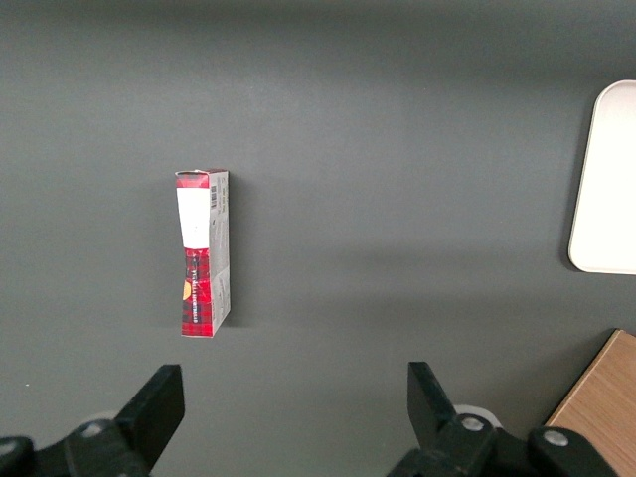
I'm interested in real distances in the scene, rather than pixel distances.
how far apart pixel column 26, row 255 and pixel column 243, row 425 Roughly 399mm.
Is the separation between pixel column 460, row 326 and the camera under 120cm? yes
